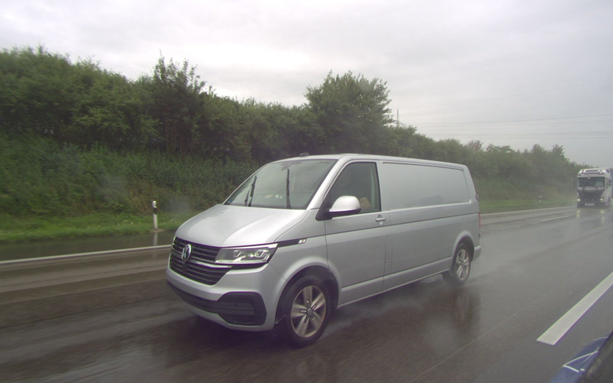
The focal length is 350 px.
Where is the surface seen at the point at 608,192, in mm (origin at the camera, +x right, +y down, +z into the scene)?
(29181, 54, 35683)

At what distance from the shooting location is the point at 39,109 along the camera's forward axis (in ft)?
52.3

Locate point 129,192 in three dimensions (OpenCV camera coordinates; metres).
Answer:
(-7.93, 0.06, 15.51)

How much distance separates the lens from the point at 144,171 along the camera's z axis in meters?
17.2

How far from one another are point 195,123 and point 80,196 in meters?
6.85

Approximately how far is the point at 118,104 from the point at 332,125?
15.8 metres

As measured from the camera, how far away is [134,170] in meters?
16.9

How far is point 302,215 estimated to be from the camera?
12.2 ft

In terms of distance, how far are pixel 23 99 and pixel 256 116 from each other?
1205 cm

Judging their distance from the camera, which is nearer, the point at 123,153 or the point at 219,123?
the point at 123,153

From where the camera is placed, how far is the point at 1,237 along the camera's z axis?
388 inches

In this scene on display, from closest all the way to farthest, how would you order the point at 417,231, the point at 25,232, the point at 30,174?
the point at 417,231 < the point at 25,232 < the point at 30,174

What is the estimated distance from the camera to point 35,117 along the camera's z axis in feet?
52.9

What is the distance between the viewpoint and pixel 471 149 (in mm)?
45834

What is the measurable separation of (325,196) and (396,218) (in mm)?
1102

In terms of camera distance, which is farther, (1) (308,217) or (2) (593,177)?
(2) (593,177)

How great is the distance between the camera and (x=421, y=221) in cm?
472

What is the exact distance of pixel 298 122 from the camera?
25460 mm

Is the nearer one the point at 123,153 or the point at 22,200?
the point at 22,200

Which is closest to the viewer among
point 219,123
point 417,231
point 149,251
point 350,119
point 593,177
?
point 417,231

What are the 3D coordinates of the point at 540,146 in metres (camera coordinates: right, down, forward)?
(44.26, -8.23, 69.06)

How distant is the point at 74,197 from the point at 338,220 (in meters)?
14.1

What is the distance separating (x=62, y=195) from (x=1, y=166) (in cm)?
228
